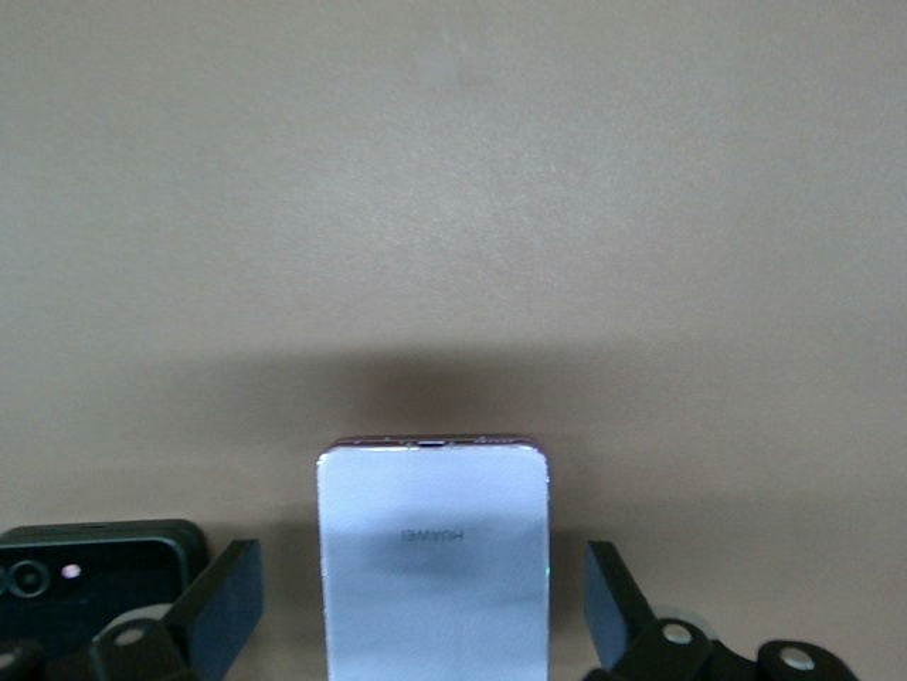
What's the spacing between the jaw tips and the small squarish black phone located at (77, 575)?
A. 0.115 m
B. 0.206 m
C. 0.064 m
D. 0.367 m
A
